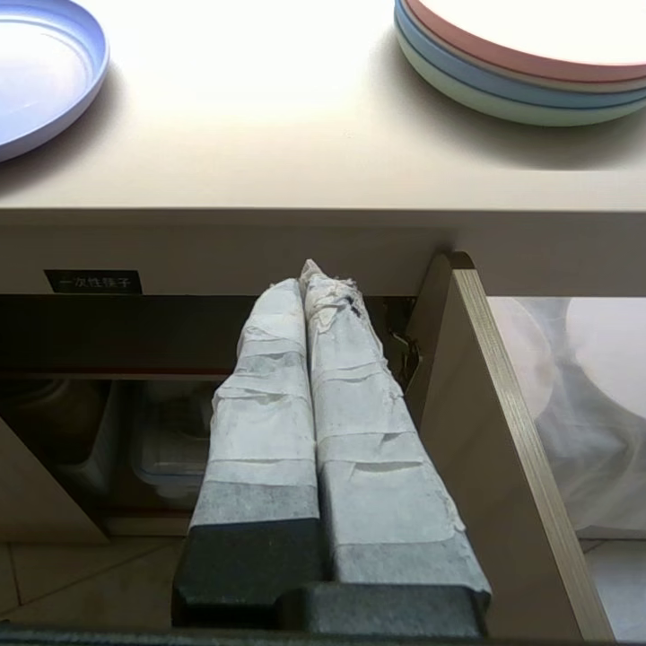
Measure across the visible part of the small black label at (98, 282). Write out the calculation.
Real size: about 6.4 cm
Edge pixels: (48, 282), (140, 282)
Size in pixels = 140 - 48 = 92 px
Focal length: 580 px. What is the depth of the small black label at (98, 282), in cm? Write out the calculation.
Distance from the camera = focal length * real size / size in pixels = 580 * 6.4 / 92 = 40.3 cm
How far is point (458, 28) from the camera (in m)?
0.339
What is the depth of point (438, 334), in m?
0.391
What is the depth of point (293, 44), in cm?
42.5
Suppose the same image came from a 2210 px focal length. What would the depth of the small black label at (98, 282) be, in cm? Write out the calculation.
Distance from the camera = focal length * real size / size in pixels = 2210 * 6.4 / 92 = 153.7 cm
